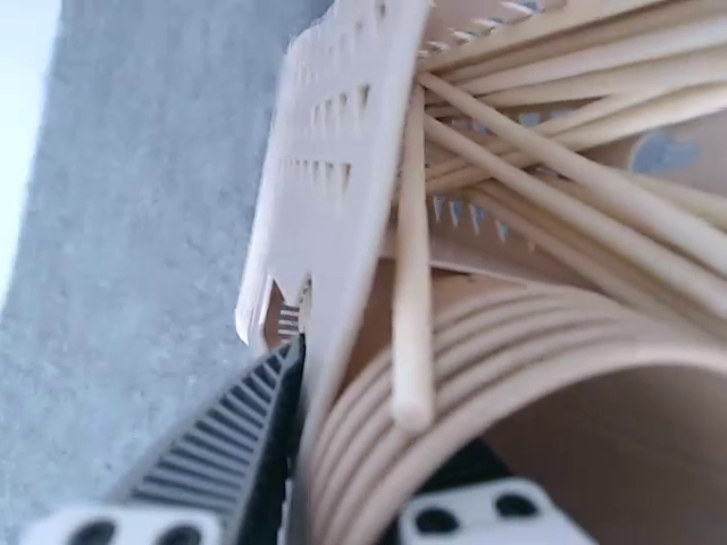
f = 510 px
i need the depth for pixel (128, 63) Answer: 34.9 cm
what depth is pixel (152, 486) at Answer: 8.2 cm
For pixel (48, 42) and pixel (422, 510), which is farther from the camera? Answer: pixel (48, 42)
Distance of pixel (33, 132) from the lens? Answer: 37.0 cm
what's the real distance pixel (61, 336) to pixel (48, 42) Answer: 21.5 cm
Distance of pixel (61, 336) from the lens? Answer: 40.3 cm
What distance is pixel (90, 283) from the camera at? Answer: 39.1 cm
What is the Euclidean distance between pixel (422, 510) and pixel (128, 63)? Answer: 36.7 cm
